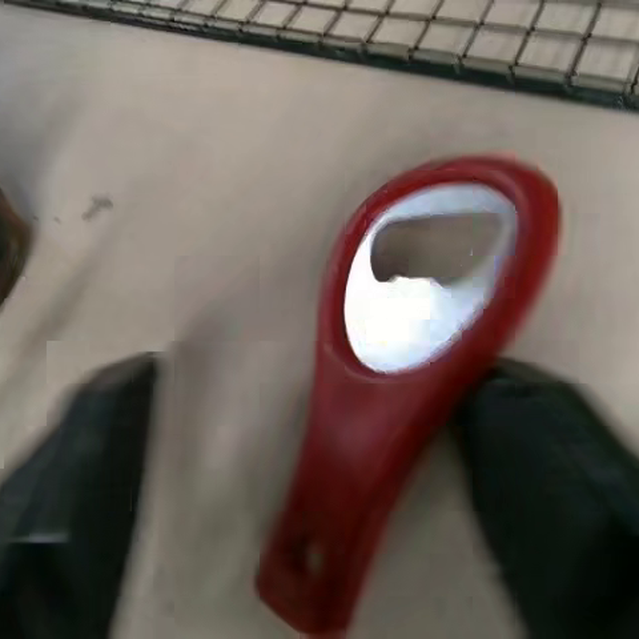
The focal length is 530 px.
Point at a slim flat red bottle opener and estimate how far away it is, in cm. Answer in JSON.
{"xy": [408, 360], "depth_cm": 8.5}
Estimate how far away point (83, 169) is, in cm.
14.6
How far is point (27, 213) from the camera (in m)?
0.145
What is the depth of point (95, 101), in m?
0.156
